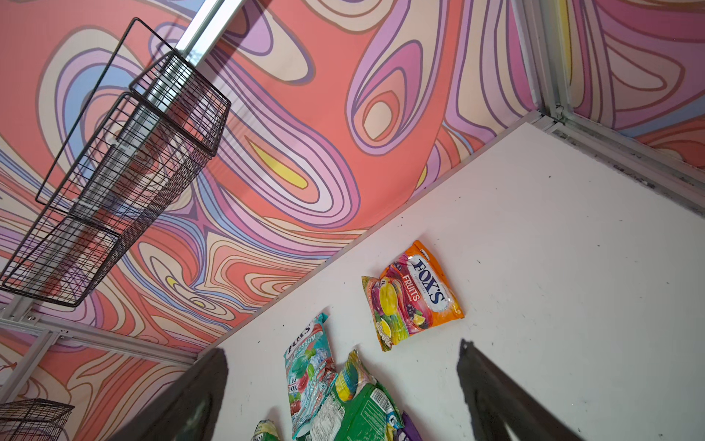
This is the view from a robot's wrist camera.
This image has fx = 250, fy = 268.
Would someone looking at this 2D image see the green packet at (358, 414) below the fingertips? Yes.
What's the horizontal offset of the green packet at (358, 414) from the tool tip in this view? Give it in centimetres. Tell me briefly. Roughly 3.2 cm right for the green packet at (358, 414).
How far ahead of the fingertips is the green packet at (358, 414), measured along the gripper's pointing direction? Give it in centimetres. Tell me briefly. Around 13.9 cm forward.
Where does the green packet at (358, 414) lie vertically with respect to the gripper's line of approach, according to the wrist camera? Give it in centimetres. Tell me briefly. 31.0 cm down in the tool frame.
